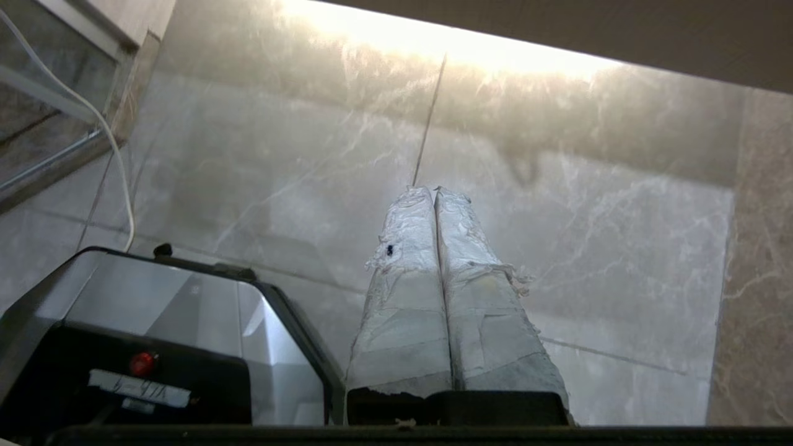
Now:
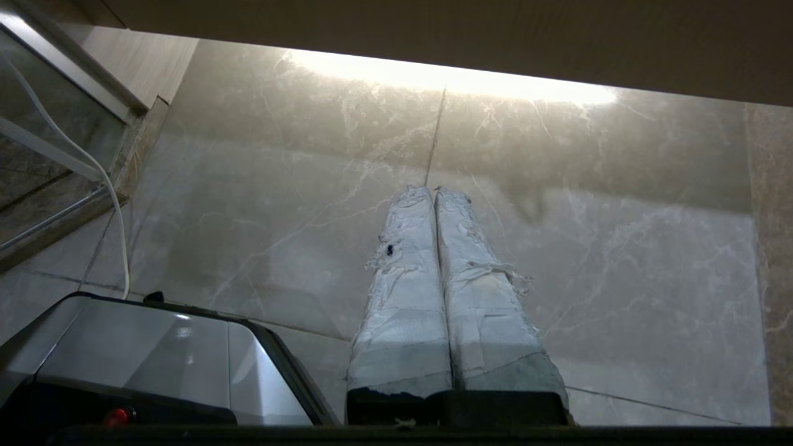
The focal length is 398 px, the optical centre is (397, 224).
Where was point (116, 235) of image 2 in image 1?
[116, 178]
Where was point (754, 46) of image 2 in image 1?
[764, 34]
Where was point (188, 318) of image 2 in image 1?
[200, 277]
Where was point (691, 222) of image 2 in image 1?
[675, 193]
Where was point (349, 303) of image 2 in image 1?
[345, 255]
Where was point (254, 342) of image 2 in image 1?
[262, 301]
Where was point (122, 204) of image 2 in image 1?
[120, 147]
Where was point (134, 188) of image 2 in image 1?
[130, 130]
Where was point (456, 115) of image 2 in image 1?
[459, 70]
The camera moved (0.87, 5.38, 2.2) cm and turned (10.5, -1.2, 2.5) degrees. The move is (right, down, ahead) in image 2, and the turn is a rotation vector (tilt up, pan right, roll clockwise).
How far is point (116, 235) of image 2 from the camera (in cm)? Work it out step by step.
In image 1: (116, 178)
Lens distortion: small
Corrected for the turn = (116, 178) rotated by (-10.5, 1.2, -2.5) degrees = (129, 263)
Disparity in y = 263 - 235 = 28 px
Pixels from centre = 263 - 224 = 39 px
Depth = (focal length × move down - pixels from centre × move ahead) / disparity = (398 × 5.38 - 39 × 2.2) / 28 = (2141.24 - 85.8) / 28 = 2055.44 / 28 = 73.4 cm
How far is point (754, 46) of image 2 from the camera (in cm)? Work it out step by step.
In image 1: (764, 34)
Lens distortion: small
Corrected for the turn = (764, 34) rotated by (-10.5, 1.2, -2.5) degrees = (746, 100)
Disparity in y = 100 - 46 = 54 px
Pixels from centre = 100 - 224 = -124 px
Depth = (focal length × move down - pixels from centre × move ahead) / disparity = (398 × 5.38 - (-124) × 2.2) / 54 = (2141.24 - (-272.8)) / 54 = 2414.04 / 54 = 44.7 cm
